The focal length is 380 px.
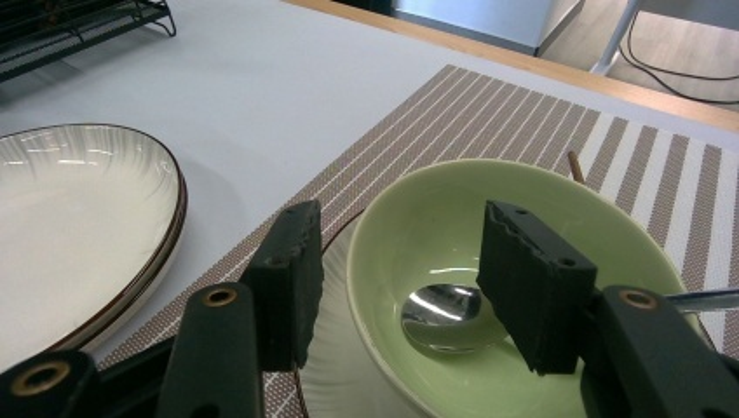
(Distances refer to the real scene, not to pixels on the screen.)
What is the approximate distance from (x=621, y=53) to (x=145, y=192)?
214.1cm

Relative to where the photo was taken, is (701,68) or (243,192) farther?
(701,68)

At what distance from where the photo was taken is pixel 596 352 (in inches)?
2.61

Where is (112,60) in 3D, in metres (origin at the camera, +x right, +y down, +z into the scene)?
(-0.273, -0.158, 0.401)

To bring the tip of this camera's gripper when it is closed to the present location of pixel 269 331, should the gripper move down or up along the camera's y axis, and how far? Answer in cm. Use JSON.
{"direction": "down", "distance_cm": 1.8}

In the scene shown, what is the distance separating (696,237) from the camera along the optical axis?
0.786 ft

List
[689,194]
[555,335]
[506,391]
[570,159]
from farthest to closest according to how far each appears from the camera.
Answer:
1. [689,194]
2. [570,159]
3. [506,391]
4. [555,335]

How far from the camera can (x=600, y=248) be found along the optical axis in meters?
0.162

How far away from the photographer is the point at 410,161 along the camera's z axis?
0.290m

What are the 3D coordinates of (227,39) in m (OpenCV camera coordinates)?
(-0.162, -0.194, 0.433)

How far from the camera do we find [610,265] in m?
0.158

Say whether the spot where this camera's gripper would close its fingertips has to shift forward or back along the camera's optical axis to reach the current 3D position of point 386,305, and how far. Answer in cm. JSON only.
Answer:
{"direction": "forward", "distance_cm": 6.7}

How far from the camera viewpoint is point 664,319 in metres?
0.060

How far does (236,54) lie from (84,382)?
41.6cm

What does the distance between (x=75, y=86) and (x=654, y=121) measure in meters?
0.535

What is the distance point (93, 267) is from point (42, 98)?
244 mm

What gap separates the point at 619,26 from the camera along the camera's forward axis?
1517 mm

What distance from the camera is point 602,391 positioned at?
0.210 ft

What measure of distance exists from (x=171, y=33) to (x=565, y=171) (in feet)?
1.467

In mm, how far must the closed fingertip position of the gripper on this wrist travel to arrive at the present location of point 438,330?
79

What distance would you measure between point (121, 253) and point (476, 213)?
0.202 m

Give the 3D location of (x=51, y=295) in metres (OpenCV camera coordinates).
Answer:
(-0.171, 0.048, 0.203)

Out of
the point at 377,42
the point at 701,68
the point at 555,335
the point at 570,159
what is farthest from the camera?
the point at 701,68

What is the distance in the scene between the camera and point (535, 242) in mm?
79

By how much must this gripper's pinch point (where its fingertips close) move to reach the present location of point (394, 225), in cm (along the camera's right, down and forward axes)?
(0.3, 0.2, 6.2)
